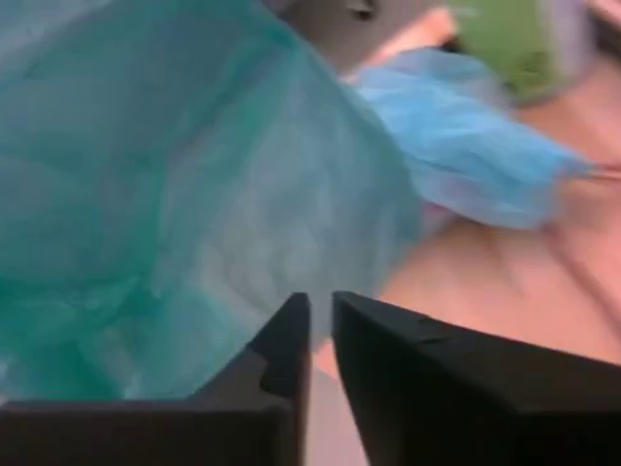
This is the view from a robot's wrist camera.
depth to the spot at column 180, row 440:
3.5 cm
the spot at column 612, row 153 → the spot at column 180, row 440 length:
47.5 cm
measured depth of the spot at column 515, row 245:
41.4 cm
measured distance the spot at column 507, row 201 to the spot at column 547, row 295:
8.8 cm
the spot at column 529, row 291 to the spot at column 515, row 245 dist:
5.0 cm
